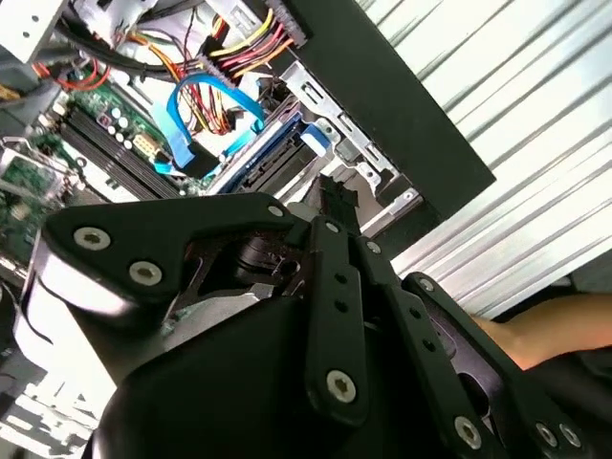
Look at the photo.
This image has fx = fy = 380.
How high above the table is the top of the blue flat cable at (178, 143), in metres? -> 0.221 metres.
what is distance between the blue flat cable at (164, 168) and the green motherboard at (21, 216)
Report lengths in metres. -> 0.193 metres.
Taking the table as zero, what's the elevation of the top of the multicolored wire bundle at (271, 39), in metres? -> 0.183 metres.
